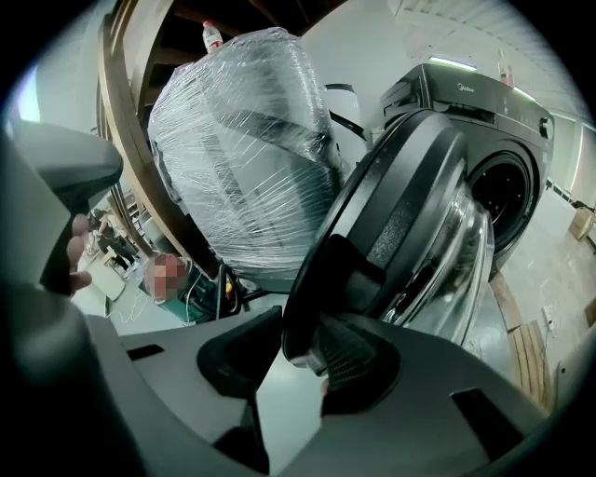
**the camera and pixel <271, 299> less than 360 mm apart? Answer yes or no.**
no

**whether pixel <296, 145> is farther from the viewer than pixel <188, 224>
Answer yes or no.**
no

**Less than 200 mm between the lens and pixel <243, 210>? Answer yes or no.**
no

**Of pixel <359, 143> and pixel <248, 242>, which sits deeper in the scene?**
pixel <359, 143>

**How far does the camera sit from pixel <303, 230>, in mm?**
approx. 468 mm

